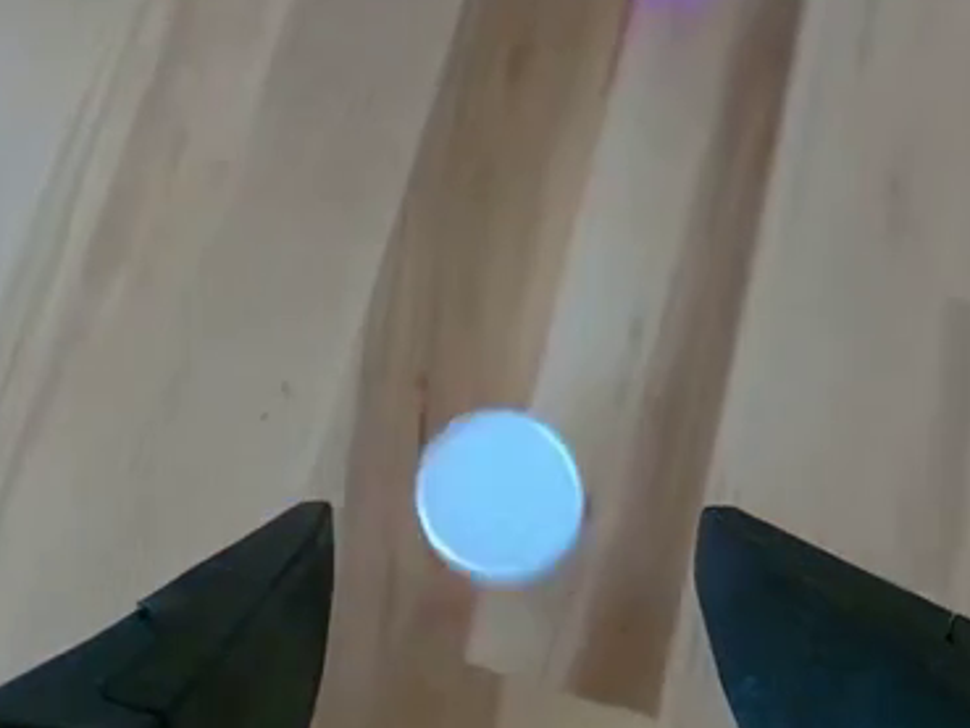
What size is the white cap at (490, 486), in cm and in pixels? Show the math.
Real span ≈ 2.7 cm
Edges: (439, 435), (562, 558)
Span in the image = sqrt((562 - 439)^2 + (558 - 435)^2) = 174 px
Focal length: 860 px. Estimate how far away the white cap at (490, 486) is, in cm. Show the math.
Distance = focal length * real span / span in the image = 860 * 2.7 / 174 = 13.3 cm
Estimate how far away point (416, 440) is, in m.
0.197
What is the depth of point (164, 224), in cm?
20.9
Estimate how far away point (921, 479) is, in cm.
19.6
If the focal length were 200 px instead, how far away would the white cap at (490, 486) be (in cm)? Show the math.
Distance = focal length * real span / span in the image = 200 * 2.7 / 174 = 3.1 cm
